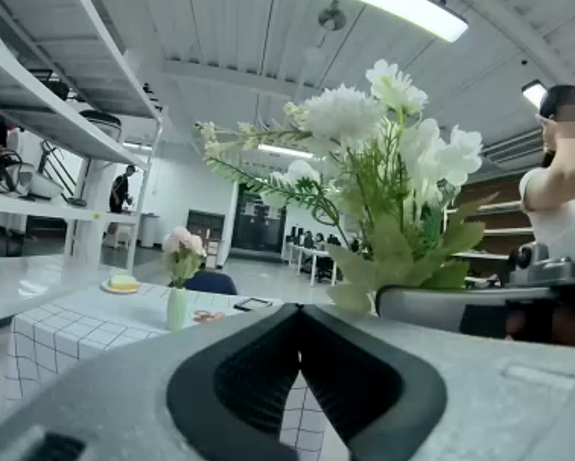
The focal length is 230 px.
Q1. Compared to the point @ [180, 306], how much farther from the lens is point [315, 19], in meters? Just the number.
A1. 0.80

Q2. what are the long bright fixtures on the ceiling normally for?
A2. they're lights, used to light up the room.

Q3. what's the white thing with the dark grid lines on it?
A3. that's a tablecloth covering the table.

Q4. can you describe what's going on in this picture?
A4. it's a view from low down in a big white room with a high ceiling, with a dark gripper at the bottom of the frame. there are artificial-looking flowers near a table with a white grid-patterned cloth, and metal shelves on the left. a few people are around, including one close by on the right and some further back.

